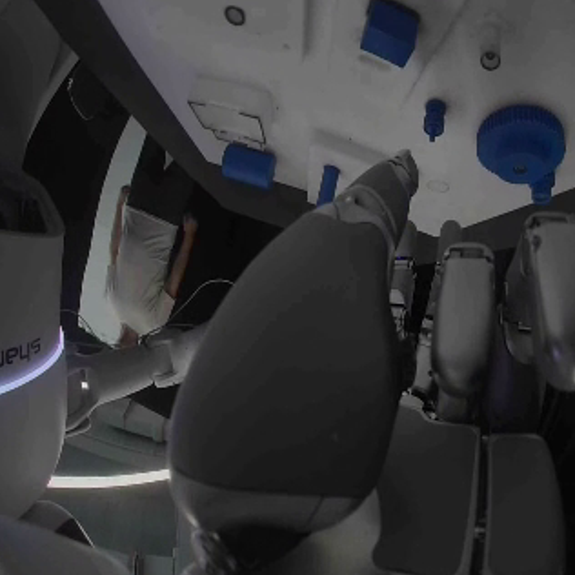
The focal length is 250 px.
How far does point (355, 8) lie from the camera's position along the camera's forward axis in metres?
0.08

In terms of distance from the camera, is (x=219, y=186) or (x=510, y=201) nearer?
(x=510, y=201)

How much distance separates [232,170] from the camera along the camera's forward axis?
0.898ft

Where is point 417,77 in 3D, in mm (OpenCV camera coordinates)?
(65, -90, 99)

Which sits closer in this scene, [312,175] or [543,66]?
[543,66]

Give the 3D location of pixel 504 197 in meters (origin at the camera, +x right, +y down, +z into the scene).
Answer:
(0.201, -0.065, 0.164)

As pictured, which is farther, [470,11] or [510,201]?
[510,201]

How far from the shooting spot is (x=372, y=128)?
16.7cm

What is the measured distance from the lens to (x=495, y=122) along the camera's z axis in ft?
0.31

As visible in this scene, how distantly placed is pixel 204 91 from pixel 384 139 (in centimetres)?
15.2

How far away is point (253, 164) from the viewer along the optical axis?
26.6 centimetres

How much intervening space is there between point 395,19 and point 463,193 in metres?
0.18

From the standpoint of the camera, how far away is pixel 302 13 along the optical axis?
0.301 ft

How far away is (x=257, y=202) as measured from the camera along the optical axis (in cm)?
54.0

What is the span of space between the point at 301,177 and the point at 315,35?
202mm

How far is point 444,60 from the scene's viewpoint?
87 millimetres

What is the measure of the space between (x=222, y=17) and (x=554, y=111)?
7.71 inches

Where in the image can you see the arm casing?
(0, 359)
